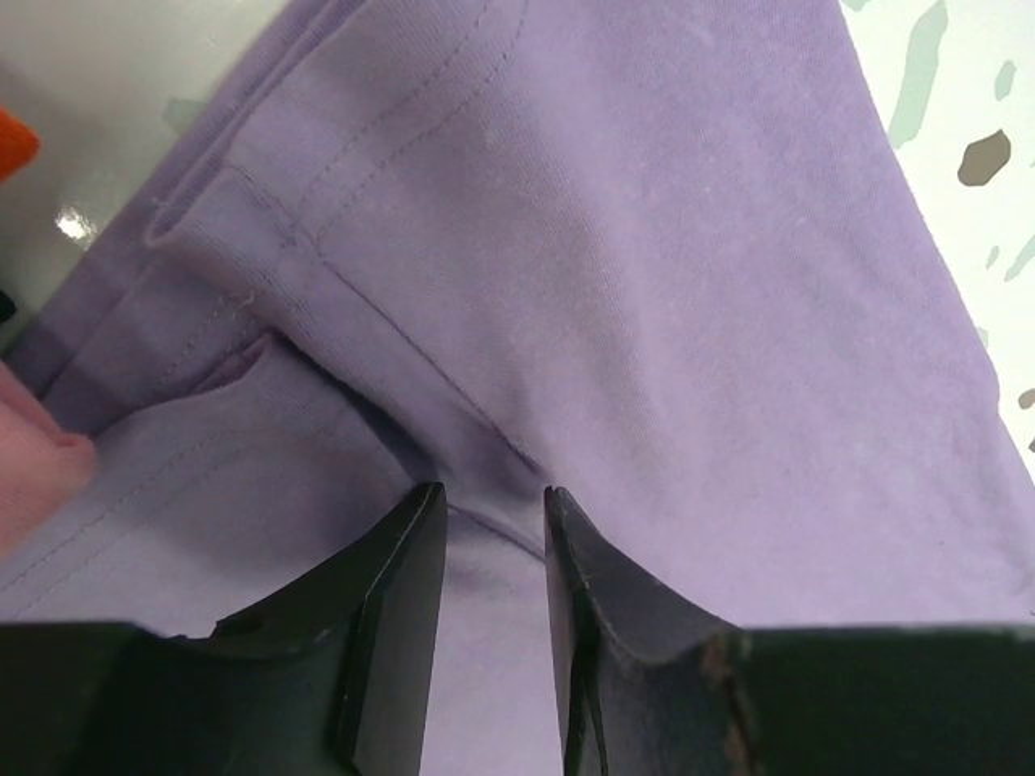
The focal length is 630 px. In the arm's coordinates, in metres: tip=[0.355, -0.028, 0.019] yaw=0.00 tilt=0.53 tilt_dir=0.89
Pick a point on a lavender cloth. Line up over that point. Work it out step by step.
Lavender cloth: pixel (602, 249)
Going straight down, the gripper lands at: (484, 481)
Offset right in the image ≈ 0.026 m
Offset up in the image ≈ 0.056 m
Image right, in the arm's axes = (cos(yaw), sin(yaw)) = (cos(0.00), sin(0.00)) = (1.000, 0.000)
Image up, in the arm's axes = (-sin(yaw), cos(yaw)) = (0.000, 1.000)
Move = offset right · image right + offset up · image up = 0.026 · (1.000, 0.000) + 0.056 · (0.000, 1.000) = (0.026, 0.056) m
New position = tip + move = (0.355, -0.028) + (0.026, 0.056) = (0.381, 0.028) m
Length of the move = √(0.026² + 0.056²) = 0.062 m
Lined up to begin with (within 0.02 m)? 0.062 ≥ 0.02, so no
